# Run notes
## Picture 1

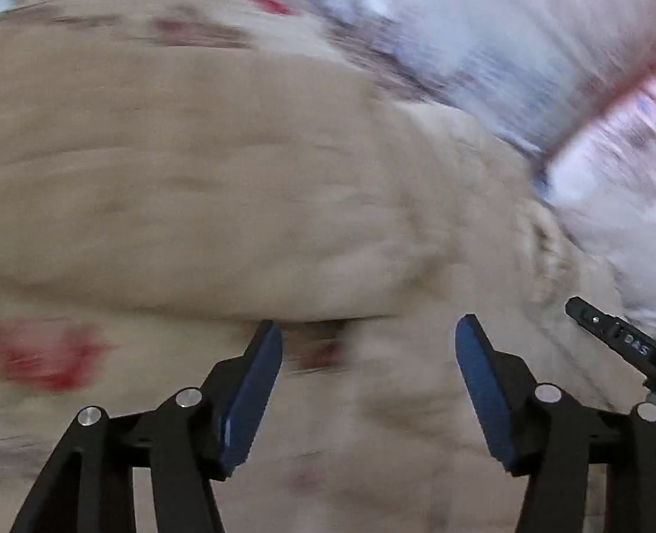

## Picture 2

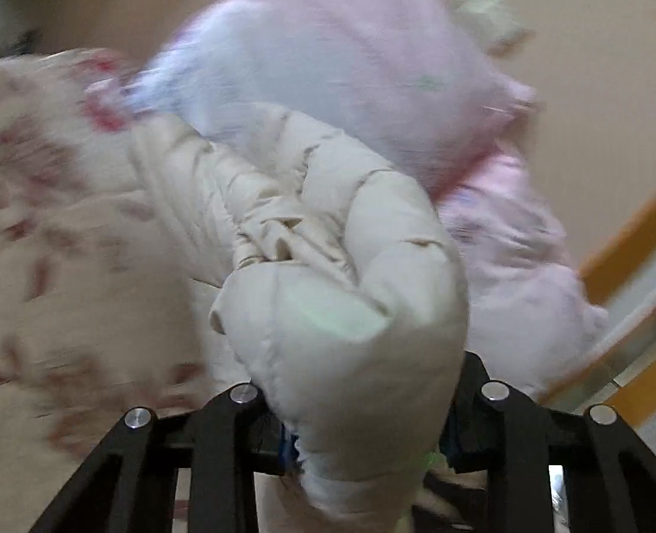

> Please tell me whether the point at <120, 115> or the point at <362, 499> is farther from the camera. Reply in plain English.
Looks like the point at <120, 115>.
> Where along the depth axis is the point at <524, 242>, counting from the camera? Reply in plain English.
Depth: 49.7 cm.
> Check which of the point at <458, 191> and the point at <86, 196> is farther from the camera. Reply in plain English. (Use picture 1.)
It would be the point at <458, 191>.
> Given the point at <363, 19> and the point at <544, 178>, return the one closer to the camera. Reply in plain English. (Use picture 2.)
Should be the point at <363, 19>.
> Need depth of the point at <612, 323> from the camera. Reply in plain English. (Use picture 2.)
I'd estimate 74.1 cm.
